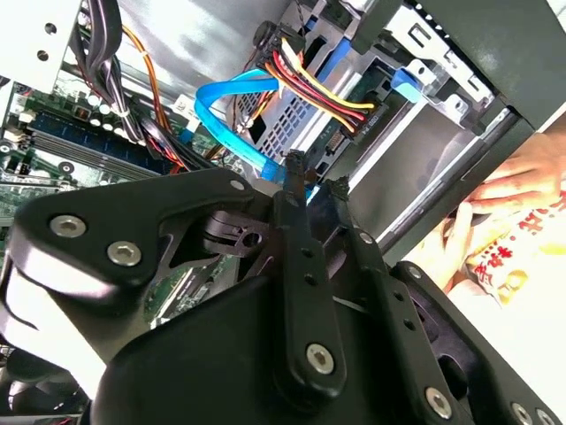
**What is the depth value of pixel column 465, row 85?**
0.170 m

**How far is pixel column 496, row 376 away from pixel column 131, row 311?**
0.087 m

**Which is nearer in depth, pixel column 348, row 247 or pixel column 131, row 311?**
Pixel column 131, row 311

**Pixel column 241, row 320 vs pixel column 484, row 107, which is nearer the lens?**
Pixel column 241, row 320

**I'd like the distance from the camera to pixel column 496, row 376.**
0.085 m

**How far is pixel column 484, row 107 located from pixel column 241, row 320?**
0.180 m

